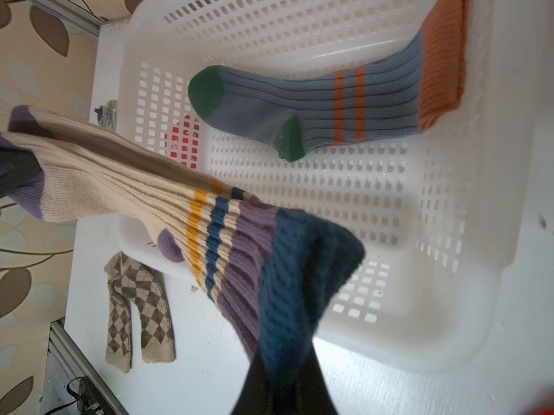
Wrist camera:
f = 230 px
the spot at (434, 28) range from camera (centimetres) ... 15.1
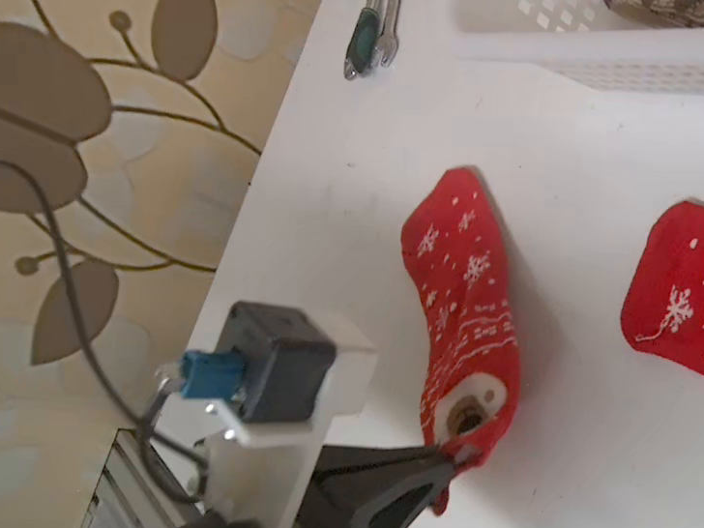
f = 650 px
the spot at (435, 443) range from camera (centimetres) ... 34.0
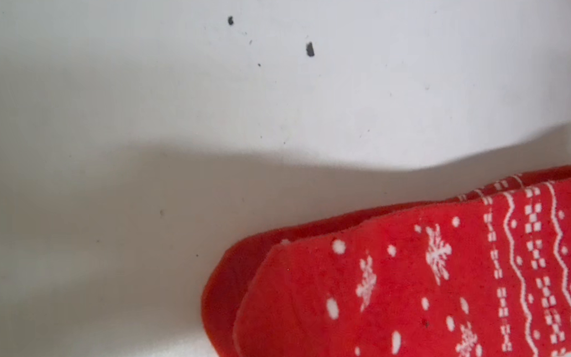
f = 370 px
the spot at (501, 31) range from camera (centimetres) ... 20.9
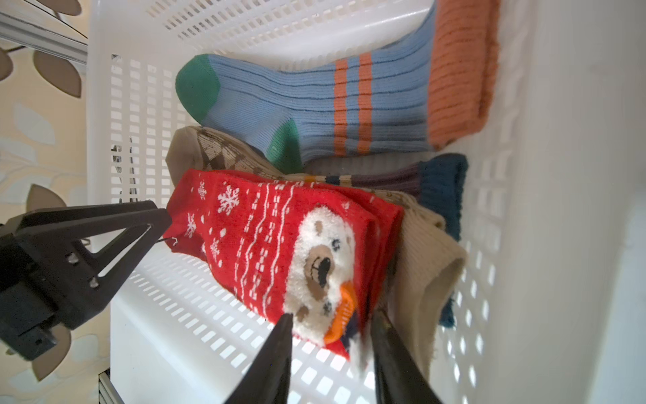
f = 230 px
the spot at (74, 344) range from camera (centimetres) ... 53.7
